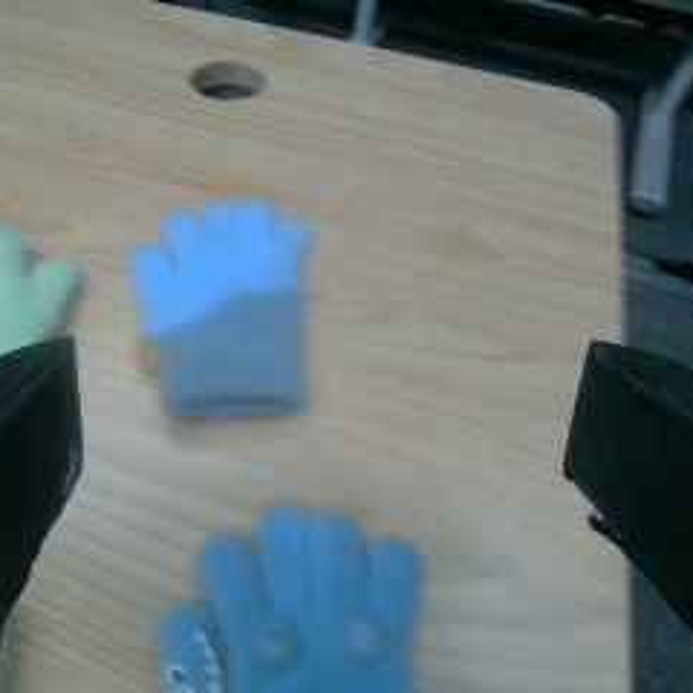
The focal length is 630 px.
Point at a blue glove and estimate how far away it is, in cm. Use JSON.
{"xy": [301, 628], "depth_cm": 20.1}
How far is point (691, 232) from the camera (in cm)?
129.5
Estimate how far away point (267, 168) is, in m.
0.359
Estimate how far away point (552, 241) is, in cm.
33.5
